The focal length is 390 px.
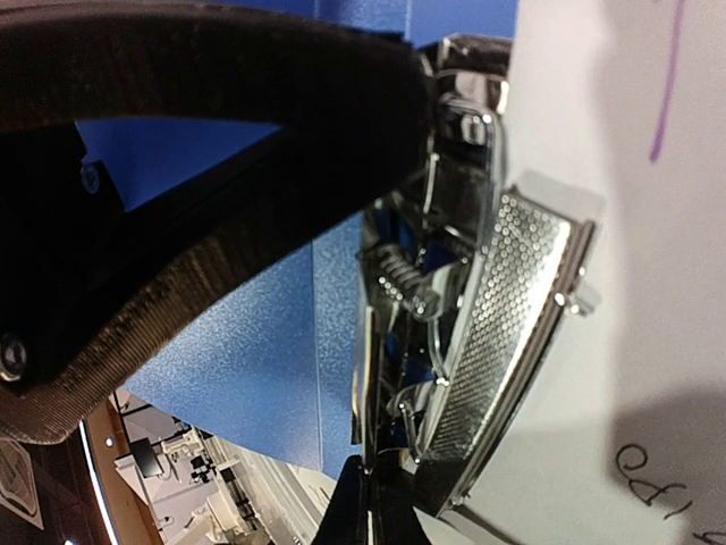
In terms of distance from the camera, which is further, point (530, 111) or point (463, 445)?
point (463, 445)

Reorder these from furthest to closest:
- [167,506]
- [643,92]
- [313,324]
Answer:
[167,506] → [313,324] → [643,92]

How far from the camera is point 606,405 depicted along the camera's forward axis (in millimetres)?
38

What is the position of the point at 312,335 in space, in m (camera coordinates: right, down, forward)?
(-0.011, 0.013, 0.079)

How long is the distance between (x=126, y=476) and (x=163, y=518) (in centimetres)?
53.5

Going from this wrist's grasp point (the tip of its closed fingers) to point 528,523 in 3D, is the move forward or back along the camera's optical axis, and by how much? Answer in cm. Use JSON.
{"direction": "back", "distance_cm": 4.1}

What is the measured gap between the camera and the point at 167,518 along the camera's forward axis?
2714 millimetres

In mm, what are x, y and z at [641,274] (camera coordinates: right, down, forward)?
(27, 0, 31)

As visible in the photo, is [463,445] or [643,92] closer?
[643,92]

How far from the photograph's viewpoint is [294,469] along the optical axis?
0.189 metres

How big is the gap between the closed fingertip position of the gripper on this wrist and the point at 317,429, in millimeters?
18

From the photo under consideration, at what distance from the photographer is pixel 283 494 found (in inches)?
9.89

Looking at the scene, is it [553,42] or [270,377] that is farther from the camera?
[270,377]

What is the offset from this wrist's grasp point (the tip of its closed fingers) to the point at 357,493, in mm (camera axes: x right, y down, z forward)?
(-3, -7, -22)

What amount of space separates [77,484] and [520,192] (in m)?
4.856

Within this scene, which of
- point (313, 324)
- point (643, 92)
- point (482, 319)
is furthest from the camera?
point (313, 324)

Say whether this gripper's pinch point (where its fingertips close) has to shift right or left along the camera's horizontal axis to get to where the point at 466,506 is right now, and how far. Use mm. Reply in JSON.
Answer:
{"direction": "right", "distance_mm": 19}

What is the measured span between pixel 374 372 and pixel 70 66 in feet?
0.202

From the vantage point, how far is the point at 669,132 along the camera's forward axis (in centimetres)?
2.5

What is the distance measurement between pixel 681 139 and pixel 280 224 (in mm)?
41

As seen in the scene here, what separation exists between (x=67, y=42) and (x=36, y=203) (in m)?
0.038

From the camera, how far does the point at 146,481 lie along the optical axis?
2.852 meters

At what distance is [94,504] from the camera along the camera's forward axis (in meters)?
2.852

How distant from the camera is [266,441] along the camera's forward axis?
0.104m

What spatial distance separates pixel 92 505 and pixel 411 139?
4.666 m

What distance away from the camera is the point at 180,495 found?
2896 mm

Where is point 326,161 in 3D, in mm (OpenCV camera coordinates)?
(-4, -11, 38)
